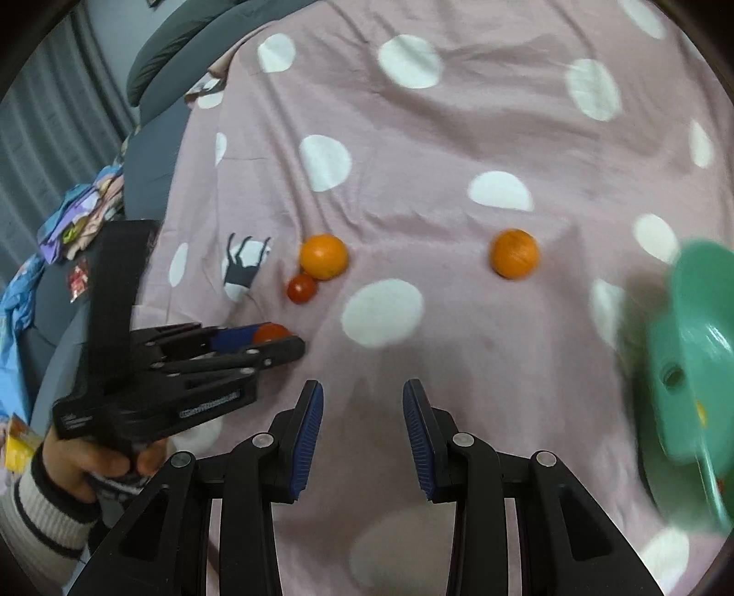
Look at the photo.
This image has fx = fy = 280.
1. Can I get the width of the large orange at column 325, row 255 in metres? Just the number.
0.045
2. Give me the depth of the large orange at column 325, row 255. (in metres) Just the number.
0.247
